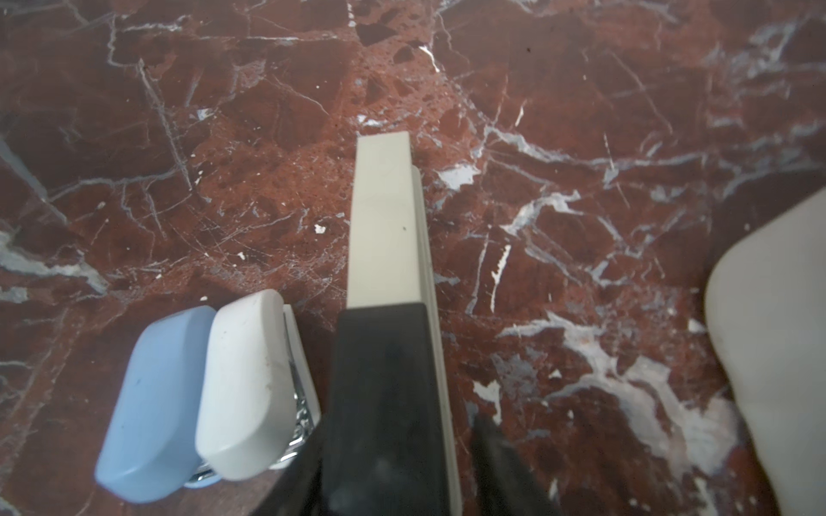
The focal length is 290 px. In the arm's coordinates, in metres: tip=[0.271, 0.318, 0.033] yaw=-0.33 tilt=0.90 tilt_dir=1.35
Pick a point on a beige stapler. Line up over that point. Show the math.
Beige stapler: pixel (384, 224)
Where the gripper would land: (399, 426)
Gap right in the picture ≈ -0.001 m
Gap up in the picture ≈ 0.057 m
Picture right, in the arm's axes = (cos(yaw), sin(yaw)) = (cos(-0.33), sin(-0.33)) = (0.946, -0.324)
Picture up, in the arm's axes = (-sin(yaw), cos(yaw)) = (0.324, 0.946)
Move = gap right × picture right + gap up × picture up = -0.001 × (0.946, -0.324) + 0.057 × (0.324, 0.946) = (0.018, 0.054) m
New position = tip + move = (0.271, 0.318) + (0.018, 0.054) = (0.289, 0.372) m
Distance to move = √(0.018² + 0.054²) = 0.057 m
Lined up already (within 0.02 m)? 0.057 ≥ 0.02, so no
